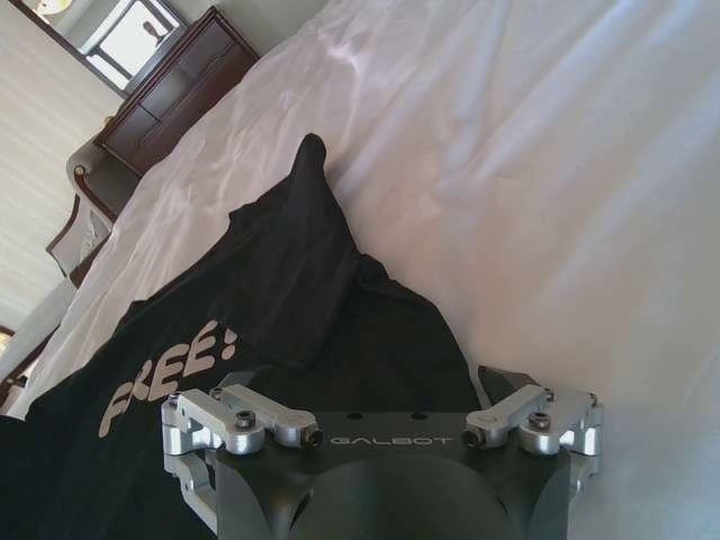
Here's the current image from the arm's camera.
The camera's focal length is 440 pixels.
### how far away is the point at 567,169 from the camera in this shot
23.4 cm from the camera.

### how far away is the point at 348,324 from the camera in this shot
27.6 cm from the camera.

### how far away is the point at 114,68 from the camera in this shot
289.4 cm from the camera.

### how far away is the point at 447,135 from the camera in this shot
33.4 cm from the camera.

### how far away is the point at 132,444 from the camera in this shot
34.4 cm from the camera.

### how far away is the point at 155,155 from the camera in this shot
282.9 cm from the camera.

